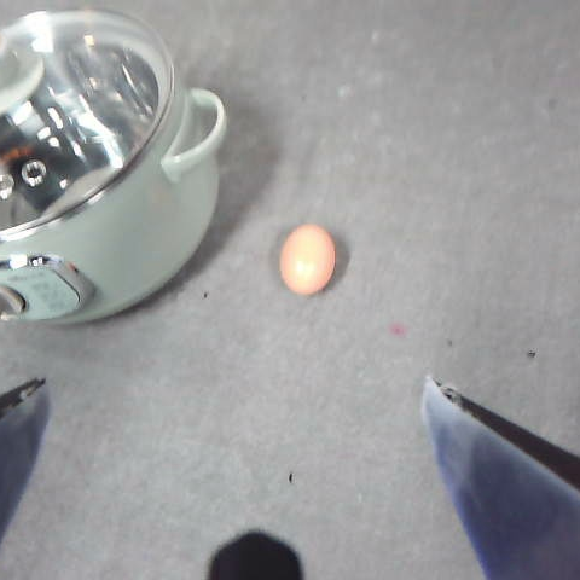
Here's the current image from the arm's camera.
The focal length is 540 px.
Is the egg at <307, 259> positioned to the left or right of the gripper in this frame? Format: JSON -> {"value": "right"}
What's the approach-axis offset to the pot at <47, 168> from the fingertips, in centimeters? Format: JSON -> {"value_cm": 37.9}
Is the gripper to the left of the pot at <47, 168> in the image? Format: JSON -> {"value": false}
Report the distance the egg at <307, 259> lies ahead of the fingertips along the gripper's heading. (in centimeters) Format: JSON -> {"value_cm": 27.5}
